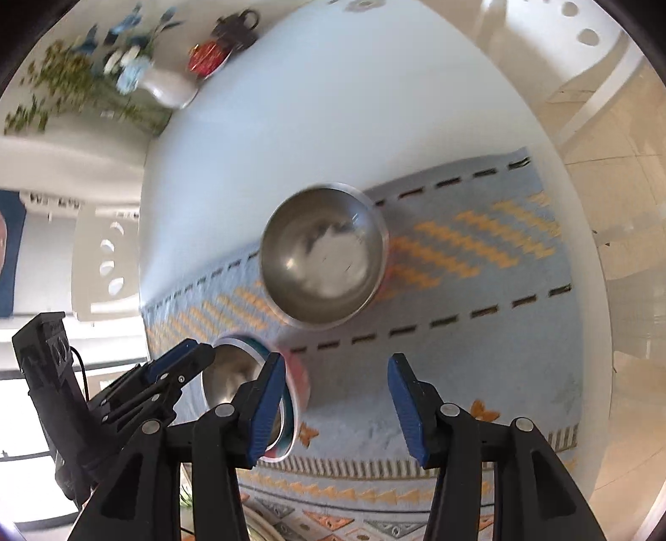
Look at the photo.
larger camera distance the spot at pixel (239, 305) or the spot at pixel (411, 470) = the spot at pixel (239, 305)
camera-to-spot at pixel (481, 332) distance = 7.5 in
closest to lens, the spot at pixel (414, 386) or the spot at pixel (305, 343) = the spot at pixel (414, 386)
